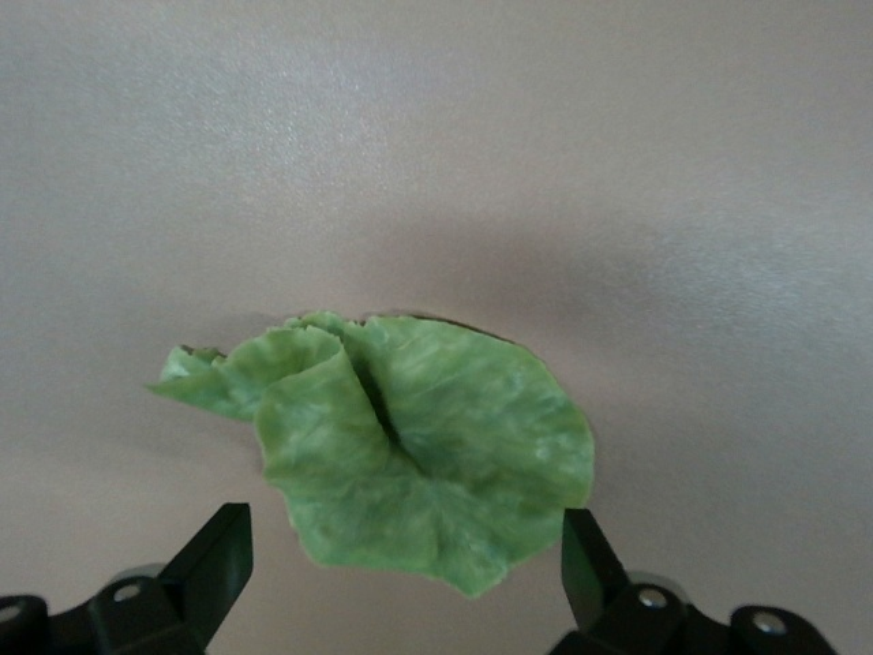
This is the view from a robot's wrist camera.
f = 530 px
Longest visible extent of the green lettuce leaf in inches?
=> 6.0 inches
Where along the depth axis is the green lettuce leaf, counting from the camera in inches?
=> 7.4 inches
